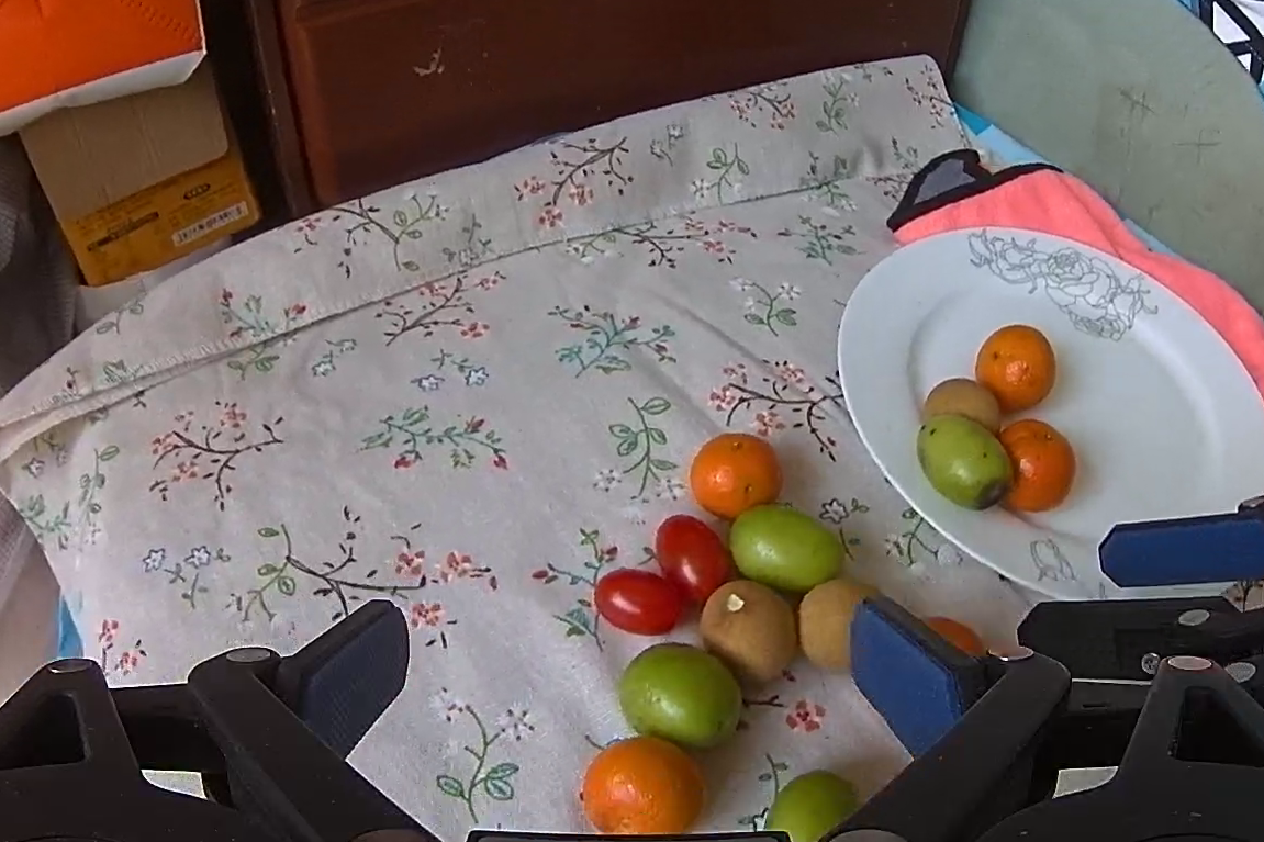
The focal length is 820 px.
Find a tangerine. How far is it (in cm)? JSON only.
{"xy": [1017, 361], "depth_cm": 28.6}
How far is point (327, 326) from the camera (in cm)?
34.0
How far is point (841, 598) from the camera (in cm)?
22.5
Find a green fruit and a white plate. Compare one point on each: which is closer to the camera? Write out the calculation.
Green fruit: pixel (780, 545), depth ≈ 24.2 cm
White plate: pixel (1170, 430), depth ≈ 29.6 cm
Depths: 24.2 < 29.6
Closer to the camera: green fruit
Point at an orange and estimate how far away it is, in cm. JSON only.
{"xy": [639, 787], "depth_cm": 18.7}
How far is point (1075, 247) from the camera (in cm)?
35.7
